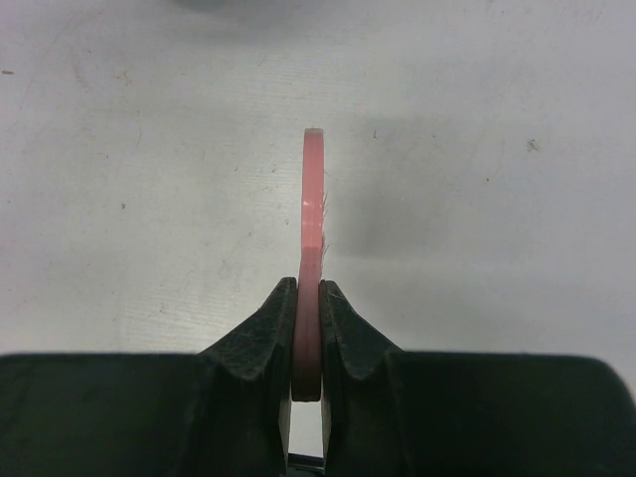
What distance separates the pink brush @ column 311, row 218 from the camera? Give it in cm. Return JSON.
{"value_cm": 16.4}
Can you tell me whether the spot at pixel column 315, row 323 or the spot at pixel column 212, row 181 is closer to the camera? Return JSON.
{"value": "spot at pixel column 315, row 323"}
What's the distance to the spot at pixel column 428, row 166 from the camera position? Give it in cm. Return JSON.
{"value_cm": 36.4}
